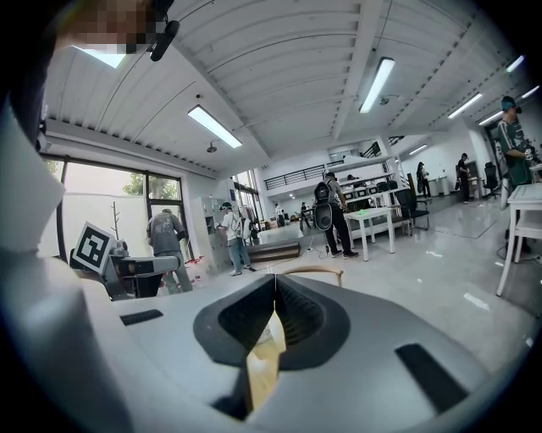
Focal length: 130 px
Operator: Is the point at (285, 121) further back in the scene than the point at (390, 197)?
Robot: no
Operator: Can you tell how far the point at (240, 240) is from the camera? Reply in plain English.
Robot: The camera is separated from the point at (240, 240) by 2.54m.
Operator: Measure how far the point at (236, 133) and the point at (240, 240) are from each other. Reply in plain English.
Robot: A straight line from the point at (236, 133) to the point at (240, 240) would be 2.18m long.
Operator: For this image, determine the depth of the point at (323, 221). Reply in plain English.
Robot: The distance from the camera to the point at (323, 221) comes out to 2.20m.
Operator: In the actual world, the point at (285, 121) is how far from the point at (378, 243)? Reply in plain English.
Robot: The Euclidean distance from the point at (285, 121) to the point at (378, 243) measures 3.20m.
